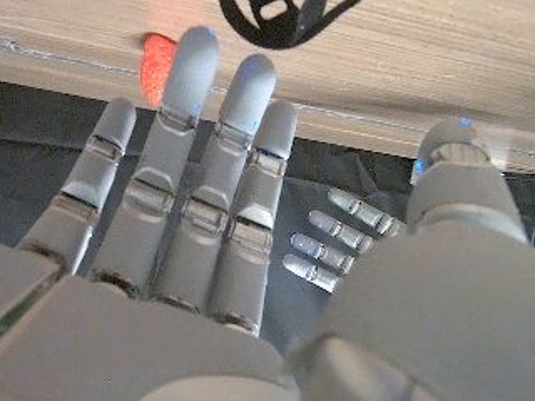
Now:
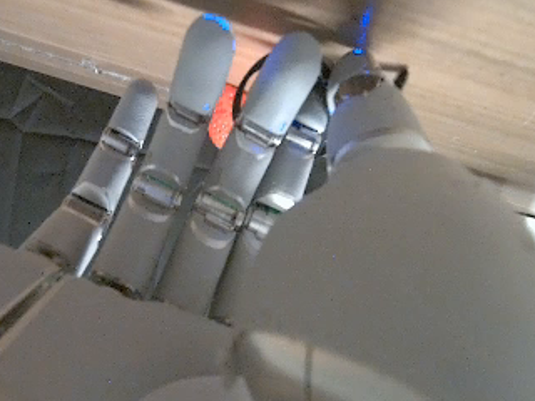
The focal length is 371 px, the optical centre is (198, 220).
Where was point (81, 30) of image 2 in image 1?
out of view
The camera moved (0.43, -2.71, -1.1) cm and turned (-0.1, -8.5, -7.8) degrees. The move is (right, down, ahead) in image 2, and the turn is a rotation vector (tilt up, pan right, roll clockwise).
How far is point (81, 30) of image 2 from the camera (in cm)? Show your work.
Same point in image 1: out of view, so can't triangulate
Depth ≈ 24.0 cm
